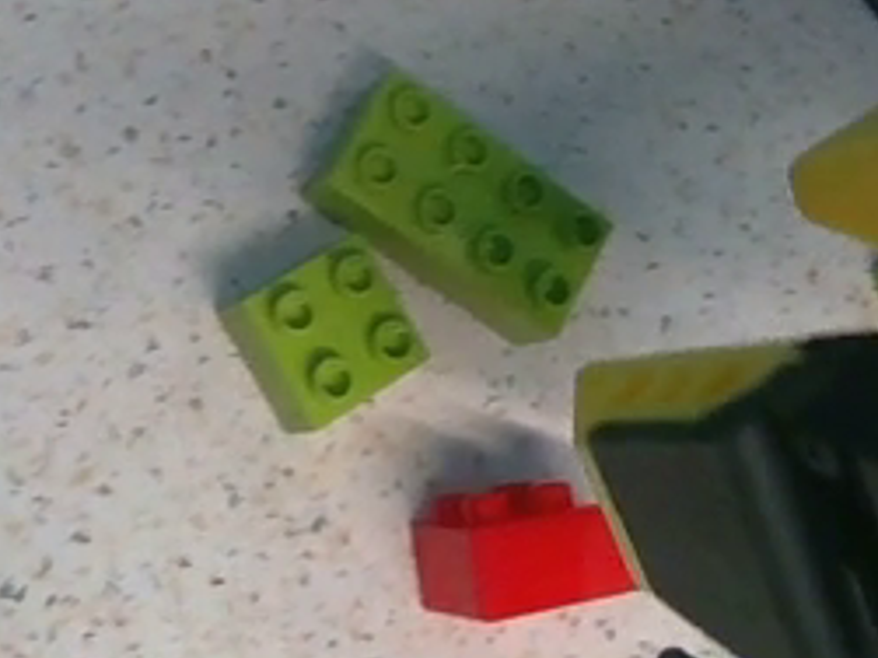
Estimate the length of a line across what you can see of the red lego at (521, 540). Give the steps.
Physical size ≈ 2.7 cm
Endpoints: (514, 486), (531, 614)
Apparent size = √((531 - 514)² + (614 - 486)²) = 129 px
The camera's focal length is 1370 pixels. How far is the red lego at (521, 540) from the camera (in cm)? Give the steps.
Depth = focal length · physical size / apparent size = 1370 · 2.7 / 129 = 28.7 cm
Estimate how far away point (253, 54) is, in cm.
31.4
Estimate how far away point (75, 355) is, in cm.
28.9
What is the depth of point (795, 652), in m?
0.207
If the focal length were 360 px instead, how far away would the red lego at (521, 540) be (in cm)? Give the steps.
Depth = focal length · physical size / apparent size = 360 · 2.7 / 129 = 7.5 cm
